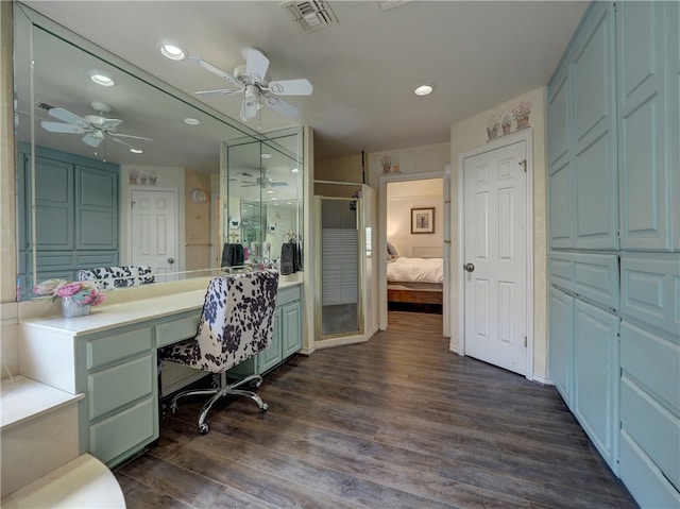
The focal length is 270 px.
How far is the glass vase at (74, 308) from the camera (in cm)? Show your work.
Endpoints: (61, 307), (90, 307)
Actual size ≈ 15.7 cm
Size in pixels = 90 - 61 = 29 px
Depth = focal length × actual size / size in pixels = 270 × 15.7 / 29 = 146.2 cm
